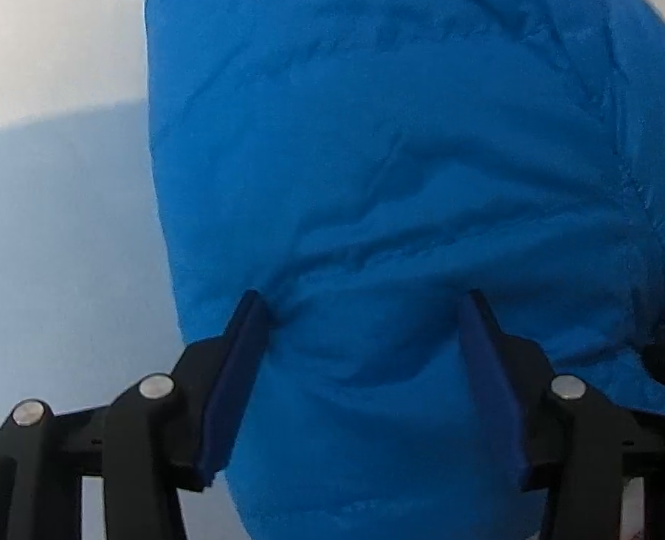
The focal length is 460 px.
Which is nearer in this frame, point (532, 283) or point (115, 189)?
point (532, 283)

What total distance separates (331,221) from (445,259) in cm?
3.1

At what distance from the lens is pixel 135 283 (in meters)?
0.190

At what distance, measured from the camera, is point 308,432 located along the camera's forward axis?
0.117 m

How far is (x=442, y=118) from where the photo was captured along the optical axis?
0.114 meters

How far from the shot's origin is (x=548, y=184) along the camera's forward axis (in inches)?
4.57

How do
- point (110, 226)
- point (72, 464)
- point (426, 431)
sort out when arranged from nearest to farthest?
1. point (72, 464)
2. point (426, 431)
3. point (110, 226)

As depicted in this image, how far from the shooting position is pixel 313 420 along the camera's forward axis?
0.118 metres

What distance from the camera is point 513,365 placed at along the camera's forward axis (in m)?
0.085

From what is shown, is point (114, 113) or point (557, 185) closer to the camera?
point (557, 185)

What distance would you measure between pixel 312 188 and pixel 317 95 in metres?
0.026

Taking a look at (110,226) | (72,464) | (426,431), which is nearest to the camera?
(72,464)

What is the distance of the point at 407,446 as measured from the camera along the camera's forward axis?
114mm

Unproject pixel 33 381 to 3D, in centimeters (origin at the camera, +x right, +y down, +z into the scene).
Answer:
(-13.8, 5.7, 17.3)

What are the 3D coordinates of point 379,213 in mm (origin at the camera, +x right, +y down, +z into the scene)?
(12, -14, 115)

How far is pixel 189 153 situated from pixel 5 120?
14.5 centimetres

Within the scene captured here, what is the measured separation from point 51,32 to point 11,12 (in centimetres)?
3.7

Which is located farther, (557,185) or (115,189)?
(115,189)

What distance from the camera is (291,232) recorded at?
11.6cm

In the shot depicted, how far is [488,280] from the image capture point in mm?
115

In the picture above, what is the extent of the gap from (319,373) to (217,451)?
0.048 meters

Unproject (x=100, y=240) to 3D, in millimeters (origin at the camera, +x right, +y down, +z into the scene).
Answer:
(-106, -10, 188)
